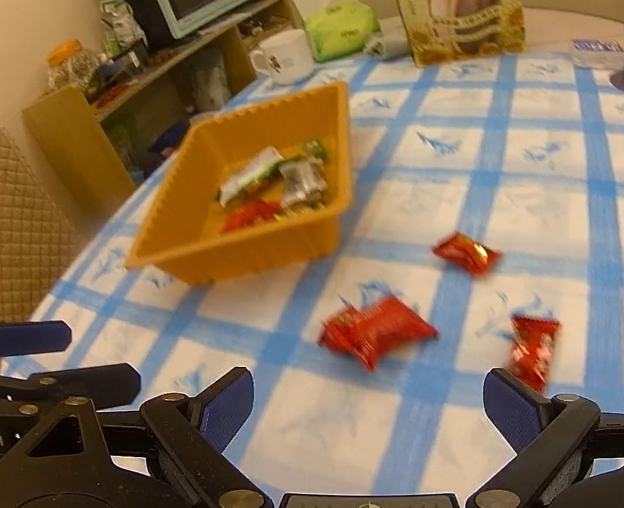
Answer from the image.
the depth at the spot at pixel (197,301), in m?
0.405
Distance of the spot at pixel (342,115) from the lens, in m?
0.442
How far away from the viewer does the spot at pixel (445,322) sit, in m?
0.301
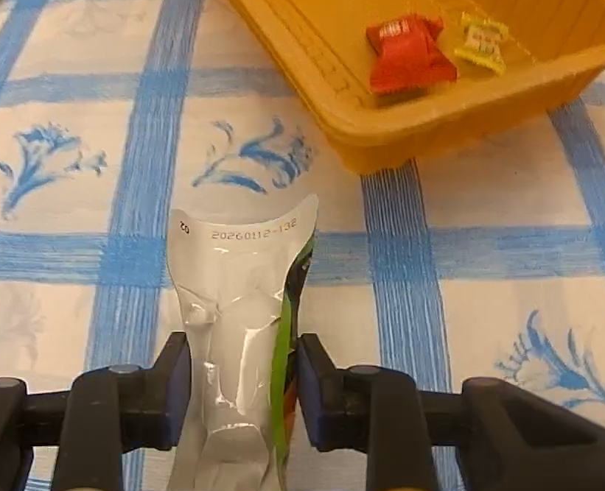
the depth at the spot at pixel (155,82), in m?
0.292
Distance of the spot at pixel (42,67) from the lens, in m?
0.300
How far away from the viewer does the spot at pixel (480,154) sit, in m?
0.270
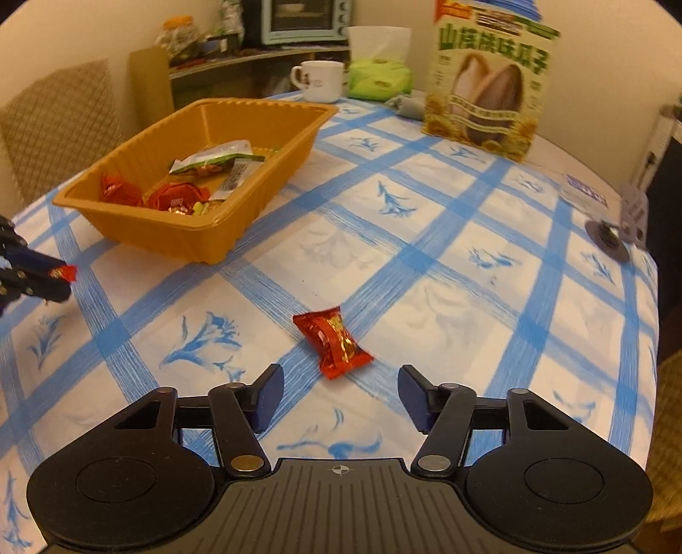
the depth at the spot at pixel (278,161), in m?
0.229
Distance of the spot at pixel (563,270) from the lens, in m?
0.272
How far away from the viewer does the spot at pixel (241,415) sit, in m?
0.074
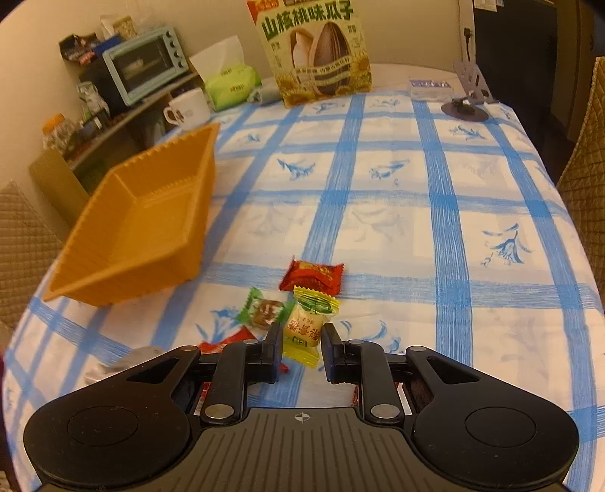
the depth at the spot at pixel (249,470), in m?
0.040
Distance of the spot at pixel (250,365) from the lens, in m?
0.086
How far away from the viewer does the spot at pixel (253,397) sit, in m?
0.181
